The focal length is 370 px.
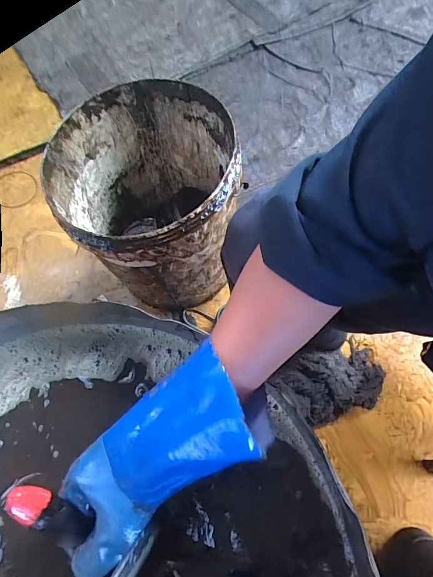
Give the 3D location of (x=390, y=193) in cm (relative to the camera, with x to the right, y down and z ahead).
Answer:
(10.2, -5.6, 21.5)

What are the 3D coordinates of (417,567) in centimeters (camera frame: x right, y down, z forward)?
(29.1, 40.4, 53.0)

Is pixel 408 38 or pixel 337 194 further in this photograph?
pixel 408 38

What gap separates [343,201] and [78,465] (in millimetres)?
282

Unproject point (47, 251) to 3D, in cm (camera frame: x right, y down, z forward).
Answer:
(-40.6, -9.0, 88.1)

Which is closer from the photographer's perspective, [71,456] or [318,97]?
[71,456]

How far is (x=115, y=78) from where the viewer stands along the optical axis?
41.58 inches

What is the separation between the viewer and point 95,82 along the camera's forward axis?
106.1cm

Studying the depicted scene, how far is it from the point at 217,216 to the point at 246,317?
0.985 feet

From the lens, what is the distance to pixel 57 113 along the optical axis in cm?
101.0

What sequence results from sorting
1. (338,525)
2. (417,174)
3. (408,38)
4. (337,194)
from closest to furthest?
(417,174) → (337,194) → (338,525) → (408,38)

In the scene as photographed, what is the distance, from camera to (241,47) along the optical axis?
37.41 inches

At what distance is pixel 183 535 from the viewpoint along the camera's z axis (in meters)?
0.38

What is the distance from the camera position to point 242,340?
10.82 inches

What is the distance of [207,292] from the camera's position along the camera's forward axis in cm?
75.2

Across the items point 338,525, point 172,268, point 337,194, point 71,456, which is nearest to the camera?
point 337,194

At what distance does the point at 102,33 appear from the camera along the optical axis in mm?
1126

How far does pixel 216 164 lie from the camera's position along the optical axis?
71.1cm

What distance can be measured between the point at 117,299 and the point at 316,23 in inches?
32.09

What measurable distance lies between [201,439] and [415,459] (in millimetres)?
575

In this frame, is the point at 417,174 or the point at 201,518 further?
the point at 201,518

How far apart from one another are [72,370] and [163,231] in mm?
214

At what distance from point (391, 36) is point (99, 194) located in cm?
76.4
